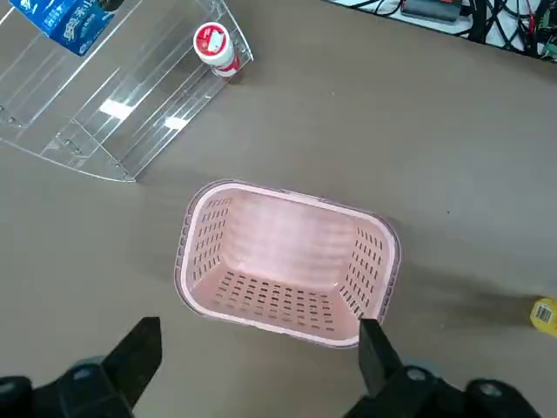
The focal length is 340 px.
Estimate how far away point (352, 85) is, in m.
0.603
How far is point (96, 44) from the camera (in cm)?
42.4
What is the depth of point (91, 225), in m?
0.647
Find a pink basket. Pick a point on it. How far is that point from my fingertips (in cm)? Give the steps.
Where the fingertips would meet: at (262, 323), depth ≈ 15.6 cm
Pink basket: at (294, 265), depth ≈ 63.7 cm
Ahead = object depth − fingertip depth = 63.7 − 15.6 = 48.1 cm
Right of the fingertips ≈ 3.6 cm
Down from the fingertips ≈ 4.6 cm
Distance = √(ahead² + right² + down²) = √(48.1² + 3.6² + 4.6²) = 48.5 cm
